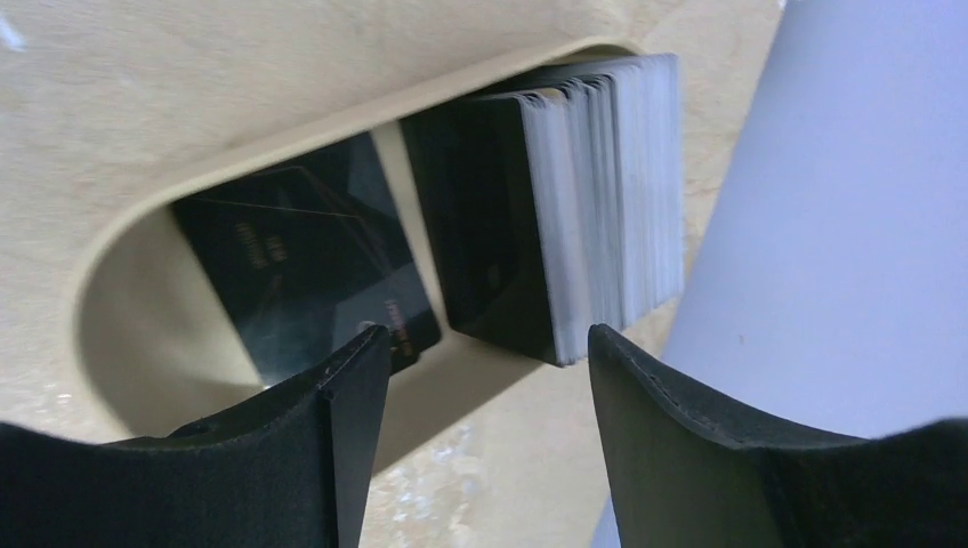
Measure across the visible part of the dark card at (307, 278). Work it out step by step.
True span ~ 6.2 cm
Edges: (225, 308), (406, 242)
Span in the image = sqrt((406 - 225)**2 + (308 - 242)**2) = 193 px
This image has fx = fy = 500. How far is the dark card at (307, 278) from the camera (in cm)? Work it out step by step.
Depth = focal length * true span / span in the image = 500 * 6.2 / 193 = 16.1 cm
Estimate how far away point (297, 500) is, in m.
0.08
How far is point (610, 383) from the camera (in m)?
0.12
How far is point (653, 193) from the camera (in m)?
0.16
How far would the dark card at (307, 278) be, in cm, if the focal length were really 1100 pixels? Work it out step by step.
Depth = focal length * true span / span in the image = 1100 * 6.2 / 193 = 35.3 cm
